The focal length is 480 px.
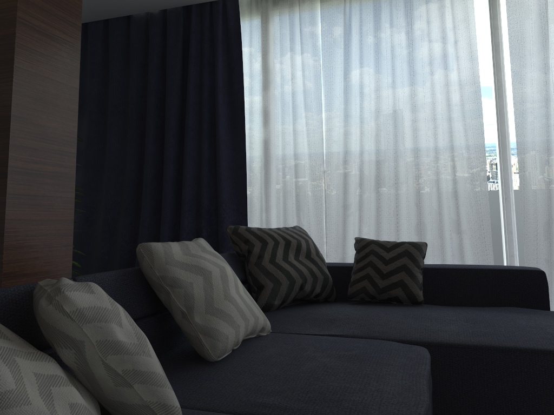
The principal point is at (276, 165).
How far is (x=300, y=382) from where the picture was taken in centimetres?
132

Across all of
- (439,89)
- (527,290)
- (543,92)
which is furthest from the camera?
(439,89)

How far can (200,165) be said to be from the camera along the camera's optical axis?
3.78m

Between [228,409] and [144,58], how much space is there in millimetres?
3444

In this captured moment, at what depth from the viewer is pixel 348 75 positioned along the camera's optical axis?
3.51 metres

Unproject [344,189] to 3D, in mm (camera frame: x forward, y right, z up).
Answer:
(3433, 484, -176)

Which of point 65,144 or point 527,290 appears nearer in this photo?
point 527,290

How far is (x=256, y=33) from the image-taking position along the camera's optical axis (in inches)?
153

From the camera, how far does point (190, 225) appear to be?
3.75m

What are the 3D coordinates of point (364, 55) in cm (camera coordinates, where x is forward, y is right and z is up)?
(356, 65, 82)

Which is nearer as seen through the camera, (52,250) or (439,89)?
(52,250)

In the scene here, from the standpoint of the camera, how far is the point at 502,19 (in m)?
3.43

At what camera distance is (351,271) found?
268 centimetres

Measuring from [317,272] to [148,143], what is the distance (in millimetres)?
1976

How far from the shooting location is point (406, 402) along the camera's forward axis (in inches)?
47.8

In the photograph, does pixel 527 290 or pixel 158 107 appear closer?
pixel 527 290

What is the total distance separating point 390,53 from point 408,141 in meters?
0.66

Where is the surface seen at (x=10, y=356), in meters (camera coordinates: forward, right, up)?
(0.78, -0.44, -0.31)

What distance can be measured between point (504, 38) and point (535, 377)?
2492 millimetres

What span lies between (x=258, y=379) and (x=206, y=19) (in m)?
3.17

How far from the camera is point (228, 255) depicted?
248 cm

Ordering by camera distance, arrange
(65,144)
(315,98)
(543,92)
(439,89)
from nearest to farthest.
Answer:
(65,144), (543,92), (439,89), (315,98)

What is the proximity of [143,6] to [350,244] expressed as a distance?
2555mm
